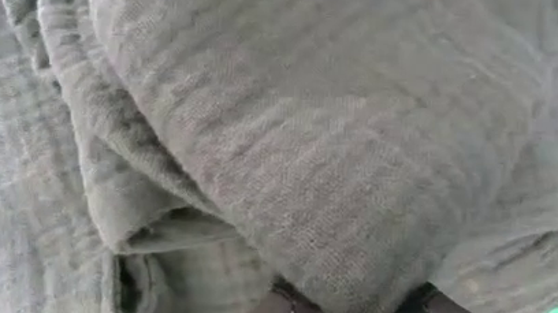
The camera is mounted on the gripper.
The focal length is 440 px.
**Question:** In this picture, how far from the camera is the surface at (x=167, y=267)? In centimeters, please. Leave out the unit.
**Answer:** 11.8

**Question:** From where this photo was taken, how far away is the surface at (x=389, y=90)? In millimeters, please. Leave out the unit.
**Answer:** 92

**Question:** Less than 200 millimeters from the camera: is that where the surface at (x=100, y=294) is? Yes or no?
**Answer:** Yes

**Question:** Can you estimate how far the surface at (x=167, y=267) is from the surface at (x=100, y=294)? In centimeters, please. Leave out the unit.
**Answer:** 1.8

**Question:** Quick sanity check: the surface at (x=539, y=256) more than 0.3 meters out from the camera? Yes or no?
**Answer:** No

